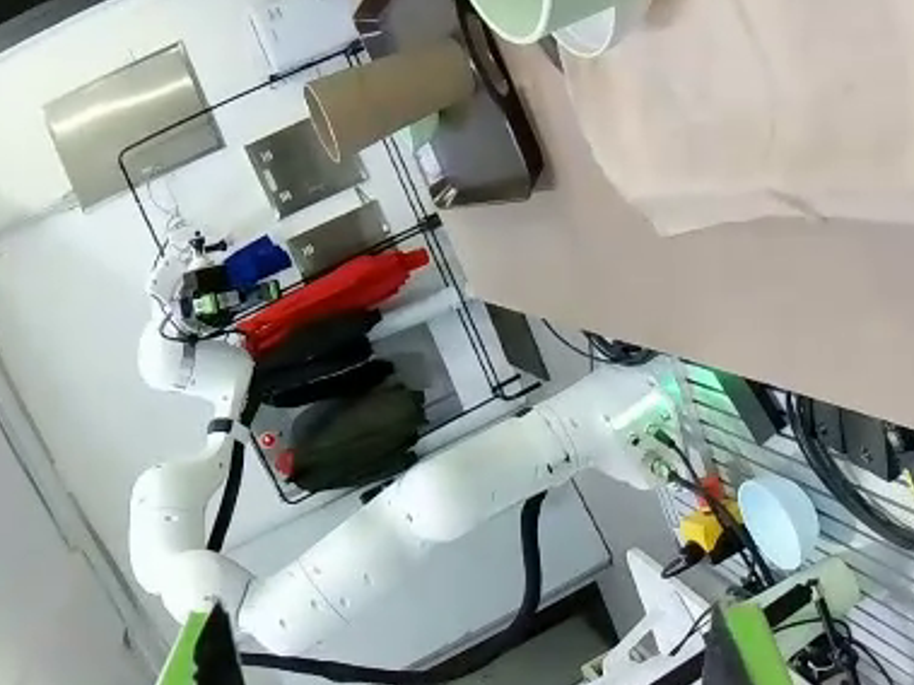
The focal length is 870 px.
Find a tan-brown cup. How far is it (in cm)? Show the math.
Location: (360, 104)
Edge pixels: (373, 60), (407, 127)
Size in the image = sqrt((407 - 373)^2 + (127 - 60)^2) = 75 px
Real size: about 7.4 cm
Distance from the camera = focal length * real size / size in the image = 870 * 7.4 / 75 = 85.8 cm
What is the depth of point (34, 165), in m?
4.02
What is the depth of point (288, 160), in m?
4.35
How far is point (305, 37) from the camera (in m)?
4.19
